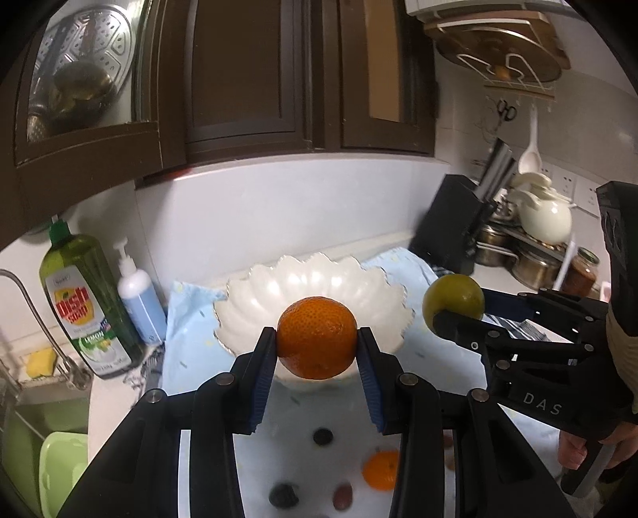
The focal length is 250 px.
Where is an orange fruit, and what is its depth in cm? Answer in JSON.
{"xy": [318, 328], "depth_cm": 10.8}
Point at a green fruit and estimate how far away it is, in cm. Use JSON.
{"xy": [455, 292], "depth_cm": 14.5}
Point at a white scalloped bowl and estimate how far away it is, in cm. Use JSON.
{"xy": [255, 305], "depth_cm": 40.4}
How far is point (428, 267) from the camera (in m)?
0.517
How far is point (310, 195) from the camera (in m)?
0.441
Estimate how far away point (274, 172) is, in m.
0.387
